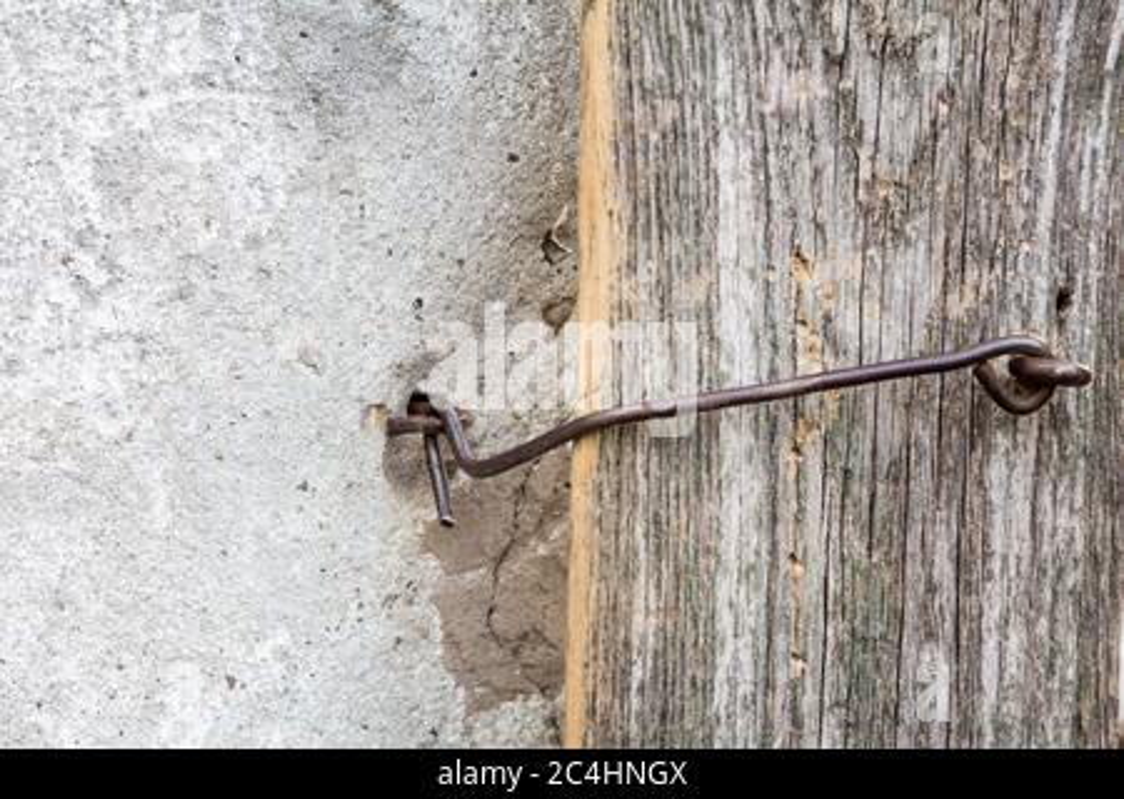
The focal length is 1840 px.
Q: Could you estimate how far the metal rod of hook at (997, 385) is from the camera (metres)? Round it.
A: 0.48 metres
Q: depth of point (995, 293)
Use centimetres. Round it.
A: 48 centimetres
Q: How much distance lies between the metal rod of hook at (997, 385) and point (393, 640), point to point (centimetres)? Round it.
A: 18 centimetres
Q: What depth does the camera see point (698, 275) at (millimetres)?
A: 471 millimetres
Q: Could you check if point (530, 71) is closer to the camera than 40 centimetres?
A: no
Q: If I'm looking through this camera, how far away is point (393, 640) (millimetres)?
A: 525 millimetres
